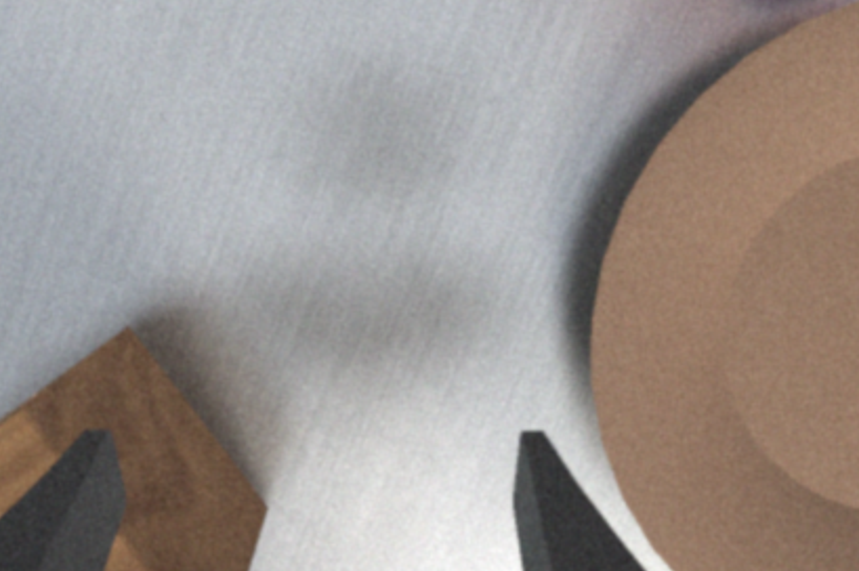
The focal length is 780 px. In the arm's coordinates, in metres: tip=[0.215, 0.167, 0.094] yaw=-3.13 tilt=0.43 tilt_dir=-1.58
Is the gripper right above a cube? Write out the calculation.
Cube: pixel (154, 557)
Spot straight below the gripper: (344, 332)
Gap right in the image ≈ -0.029 m
Gap up in the image ≈ -0.026 m
Image right, in the arm's axes = (cos(yaw), sin(yaw)) = (cos(-3.13), sin(-3.13)) = (-1.000, -0.012)
Image up, in the arm's axes = (-sin(yaw), cos(yaw)) = (0.012, -1.000)
Move = gap right · image right + gap up · image up = -0.029 · (-1.000, -0.012) + (-0.026) · (0.012, -1.000) = (0.029, 0.026) m
Goal = tip + move = (0.215, 0.167) + (0.029, 0.026) = (0.244, 0.193) m
Length of the move = √(0.029² + 0.026²) = 0.039 m
Lined up (within 0.02 m)? 0.039 ≥ 0.02, so no
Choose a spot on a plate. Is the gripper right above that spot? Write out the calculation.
Plate: pixel (845, 334)
Spot straight below the gripper: (344, 332)
Gap right in the image ≈ 0.115 m
Gap up in the image ≈ 0.001 m
Image right, in the arm's axes = (cos(yaw), sin(yaw)) = (cos(-3.13), sin(-3.13)) = (-1.000, -0.012)
Image up, in the arm's axes = (-sin(yaw), cos(yaw)) = (0.012, -1.000)
Move = gap right · image right + gap up · image up = 0.115 · (-1.000, -0.012) + 0.001 · (0.012, -1.000) = (-0.115, -0.002) m
Goal = tip + move = (0.215, 0.167) + (-0.115, -0.002) = (0.100, 0.165) m
Length of the move = √((-0.115)² + (-0.002)²) = 0.115 m
Lined up (within 0.02 m)? 0.115 ≥ 0.02, so no
